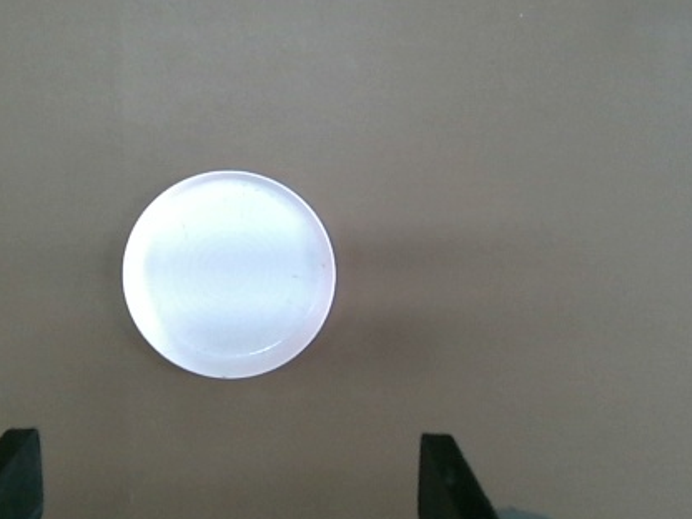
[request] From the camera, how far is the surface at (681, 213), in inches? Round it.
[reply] About 24 in
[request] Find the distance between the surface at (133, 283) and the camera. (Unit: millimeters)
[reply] About 553 mm
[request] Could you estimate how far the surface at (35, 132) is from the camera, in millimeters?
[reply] About 529 mm
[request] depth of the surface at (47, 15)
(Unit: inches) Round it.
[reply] About 20 in
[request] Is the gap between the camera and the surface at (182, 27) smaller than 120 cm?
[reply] Yep
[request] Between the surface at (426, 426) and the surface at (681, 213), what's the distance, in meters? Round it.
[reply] About 0.30 m
